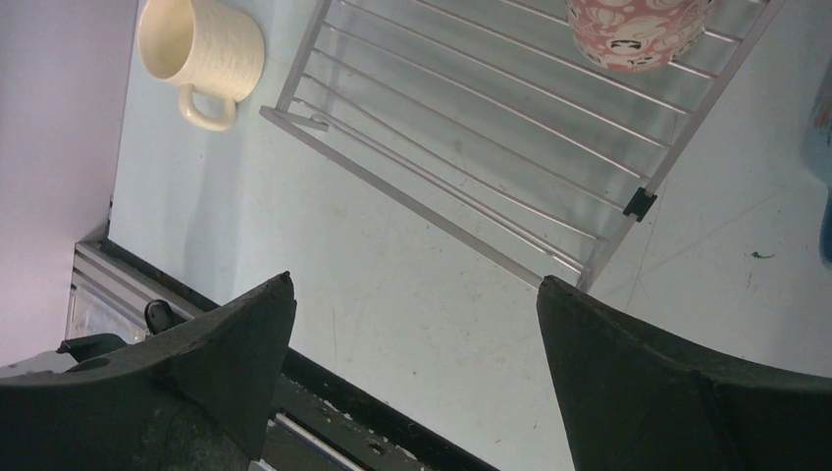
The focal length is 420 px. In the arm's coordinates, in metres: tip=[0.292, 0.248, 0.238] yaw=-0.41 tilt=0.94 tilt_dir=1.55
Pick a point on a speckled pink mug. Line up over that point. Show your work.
Speckled pink mug: pixel (634, 33)
Where the gripper would land: (541, 244)
Offset right in the image ≈ 0.067 m
Offset up in the image ≈ 0.120 m
Image right, in the arm's axes = (cos(yaw), sin(yaw)) = (cos(-0.41), sin(-0.41)) = (0.917, -0.399)
Image up, in the arm's axes = (-sin(yaw), cos(yaw)) = (0.399, 0.917)
Move = offset right · image right + offset up · image up = 0.067 · (0.917, -0.399) + 0.120 · (0.399, 0.917) = (0.109, 0.083) m
New position = tip + move = (0.292, 0.248) + (0.109, 0.083) = (0.401, 0.331) m
Length of the move = √(0.109² + 0.083²) = 0.137 m
Lined up to begin with (within 0.02 m)? 0.137 ≥ 0.02, so no
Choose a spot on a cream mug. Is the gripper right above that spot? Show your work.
Cream mug: pixel (200, 38)
Where the gripper would land: (541, 244)
Offset right in the image ≈ -0.304 m
Offset up in the image ≈ 0.193 m
Image right, in the arm's axes = (cos(yaw), sin(yaw)) = (cos(-0.41), sin(-0.41)) = (0.917, -0.399)
Image up, in the arm's axes = (-sin(yaw), cos(yaw)) = (0.399, 0.917)
Move = offset right · image right + offset up · image up = -0.304 · (0.917, -0.399) + 0.193 · (0.399, 0.917) = (-0.202, 0.298) m
New position = tip + move = (0.292, 0.248) + (-0.202, 0.298) = (0.090, 0.546) m
Length of the move = √((-0.202)² + 0.298²) = 0.360 m
Lined up (within 0.02 m)? 0.360 ≥ 0.02, so no
